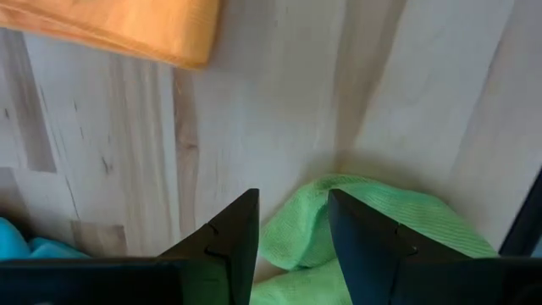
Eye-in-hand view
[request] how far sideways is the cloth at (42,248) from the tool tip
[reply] 0.178 m to the left
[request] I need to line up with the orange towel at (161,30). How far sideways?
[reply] 0.070 m to the left
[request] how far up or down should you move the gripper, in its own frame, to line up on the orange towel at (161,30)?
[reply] 0.068 m up
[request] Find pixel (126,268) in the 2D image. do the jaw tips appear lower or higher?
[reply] higher
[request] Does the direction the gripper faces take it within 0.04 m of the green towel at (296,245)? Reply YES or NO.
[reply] NO
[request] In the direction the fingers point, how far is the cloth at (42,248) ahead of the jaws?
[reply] roughly 0.066 m
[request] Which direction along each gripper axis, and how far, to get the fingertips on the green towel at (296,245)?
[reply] 0.005 m to the right, 0.057 m down and 0.046 m forward
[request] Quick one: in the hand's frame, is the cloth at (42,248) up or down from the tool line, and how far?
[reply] 0.077 m down
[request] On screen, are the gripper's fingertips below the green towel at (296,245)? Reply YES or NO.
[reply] NO
